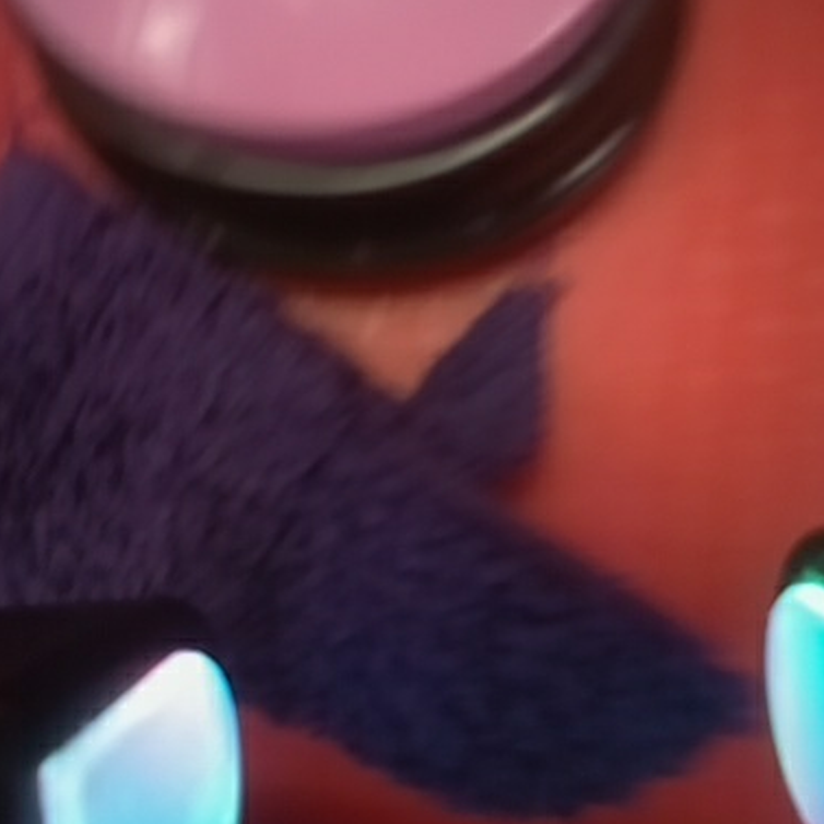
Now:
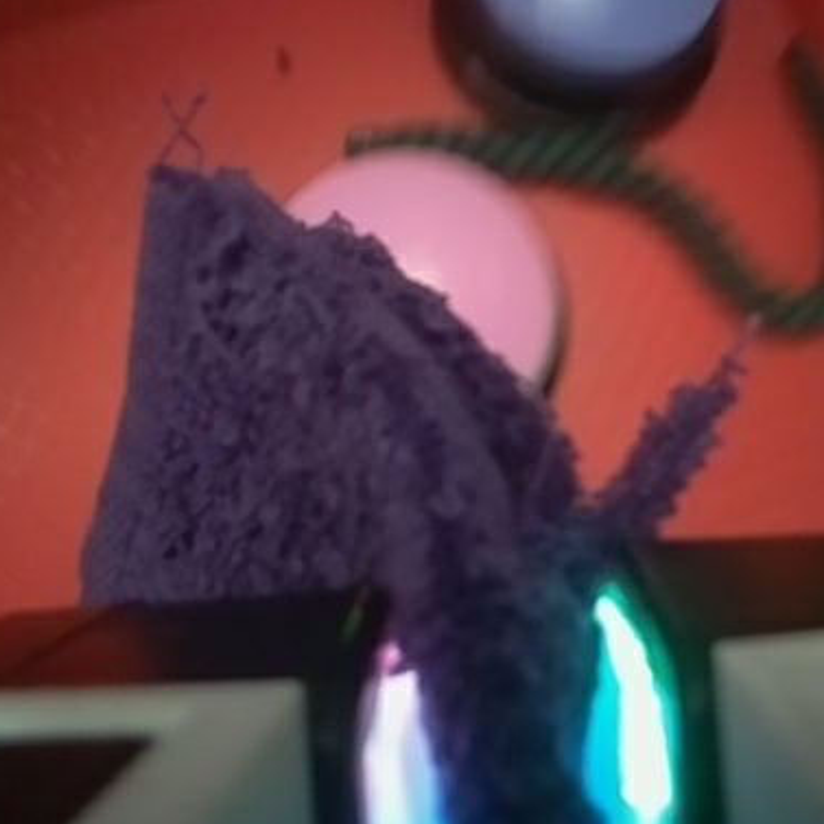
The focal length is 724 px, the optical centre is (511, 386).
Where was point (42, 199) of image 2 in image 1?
out of view
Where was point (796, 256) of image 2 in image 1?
out of view
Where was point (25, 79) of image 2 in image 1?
out of view
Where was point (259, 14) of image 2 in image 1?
out of view
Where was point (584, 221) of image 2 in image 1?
out of view
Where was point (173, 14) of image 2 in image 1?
out of view
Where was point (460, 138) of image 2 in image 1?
out of view
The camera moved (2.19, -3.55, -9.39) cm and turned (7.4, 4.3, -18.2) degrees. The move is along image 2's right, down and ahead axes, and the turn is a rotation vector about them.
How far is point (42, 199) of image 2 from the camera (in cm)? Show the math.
Match in image 1: out of view, so can't triangulate
Depth by eye ≈ 19.2 cm
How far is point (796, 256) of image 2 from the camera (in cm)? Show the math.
Match in image 1: out of view, so can't triangulate
Depth by eye ≈ 21.8 cm
